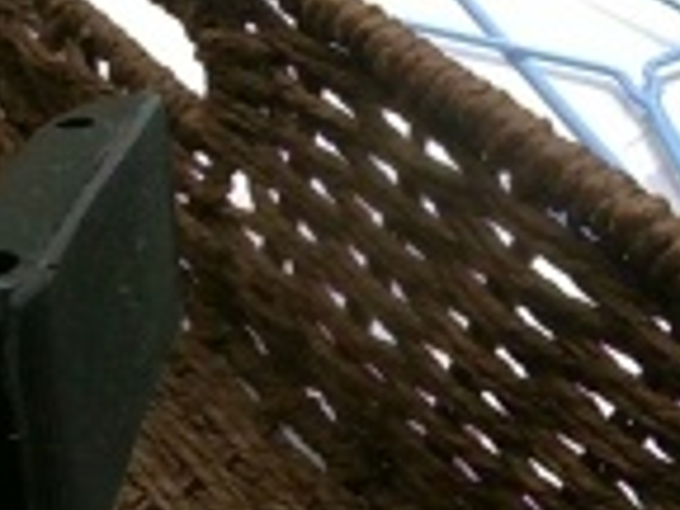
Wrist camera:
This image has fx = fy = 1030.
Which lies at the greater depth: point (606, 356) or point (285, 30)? point (285, 30)
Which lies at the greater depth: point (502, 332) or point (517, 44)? point (517, 44)
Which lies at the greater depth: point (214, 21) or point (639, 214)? point (214, 21)
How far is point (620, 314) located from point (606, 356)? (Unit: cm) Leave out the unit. 1
